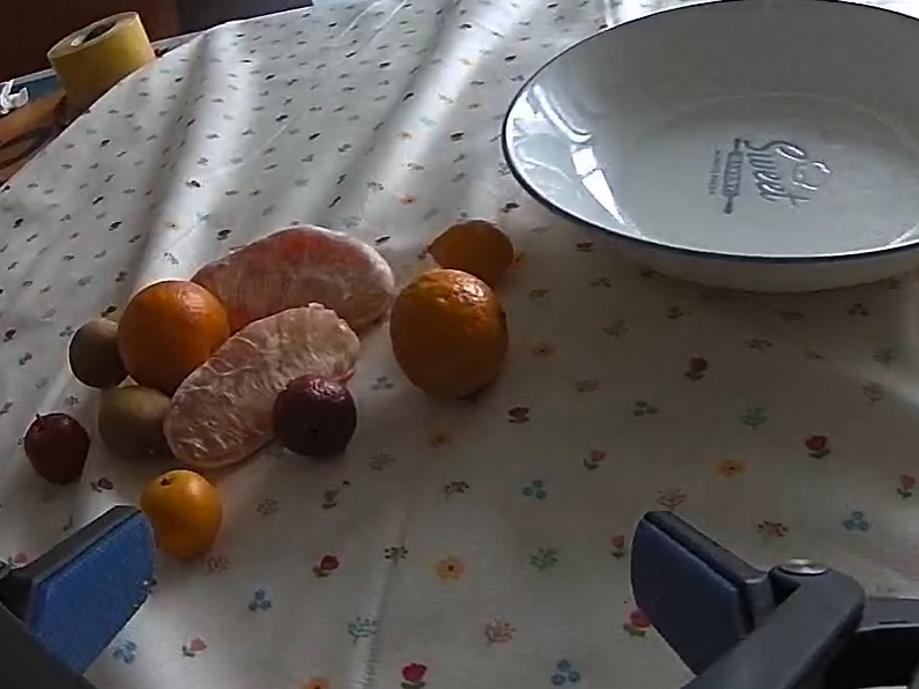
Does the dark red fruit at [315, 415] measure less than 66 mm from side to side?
yes
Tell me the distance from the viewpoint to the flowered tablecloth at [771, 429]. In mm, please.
225
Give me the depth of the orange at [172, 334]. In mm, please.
292
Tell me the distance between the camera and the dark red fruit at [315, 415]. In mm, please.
259
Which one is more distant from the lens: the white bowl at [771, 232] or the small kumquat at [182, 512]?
white bowl
